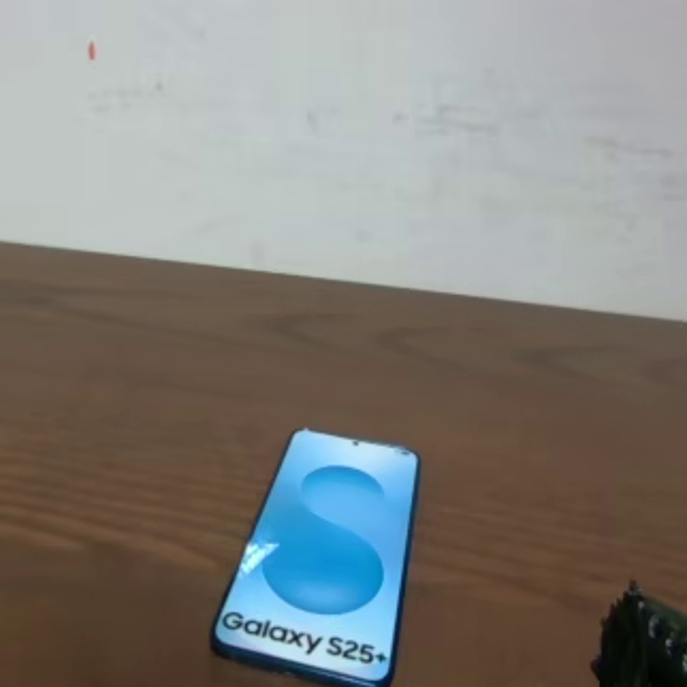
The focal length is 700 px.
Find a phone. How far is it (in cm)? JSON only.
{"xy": [308, 617], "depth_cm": 29.1}
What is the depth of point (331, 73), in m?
0.53
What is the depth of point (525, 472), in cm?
40.3
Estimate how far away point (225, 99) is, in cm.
54.3
